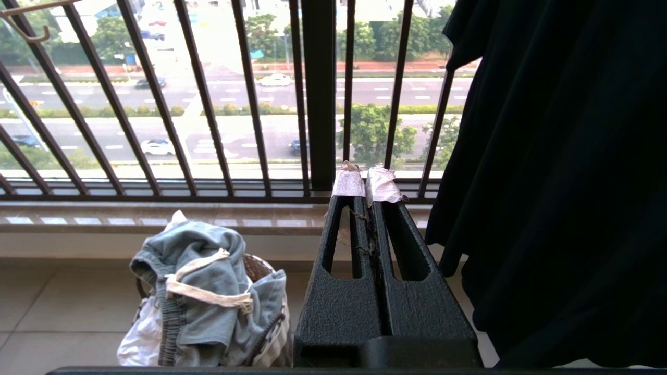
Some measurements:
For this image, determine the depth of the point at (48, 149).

In camera coordinates, the point at (48, 149) has a depth of 41.9 inches.

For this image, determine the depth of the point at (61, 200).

In camera coordinates, the point at (61, 200) has a depth of 46.0 inches.

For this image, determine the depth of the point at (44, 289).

In camera coordinates, the point at (44, 289) has a depth of 49.4 inches.

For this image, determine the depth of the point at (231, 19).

In camera coordinates, the point at (231, 19) has a depth of 30.7 inches.

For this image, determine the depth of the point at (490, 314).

In camera coordinates, the point at (490, 314) has a depth of 20.8 inches.

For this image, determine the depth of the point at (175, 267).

In camera coordinates, the point at (175, 267) has a depth of 32.0 inches.

